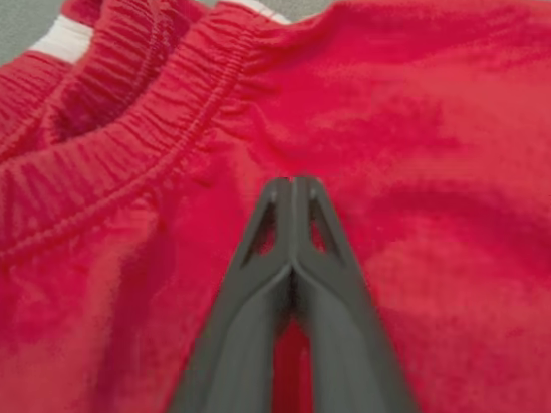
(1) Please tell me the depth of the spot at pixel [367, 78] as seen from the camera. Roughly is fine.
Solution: about 0.13 m
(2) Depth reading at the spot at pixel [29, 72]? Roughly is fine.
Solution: about 0.14 m
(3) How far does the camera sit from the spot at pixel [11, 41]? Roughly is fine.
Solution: about 0.27 m
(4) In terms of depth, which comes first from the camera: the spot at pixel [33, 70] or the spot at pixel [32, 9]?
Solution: the spot at pixel [33, 70]
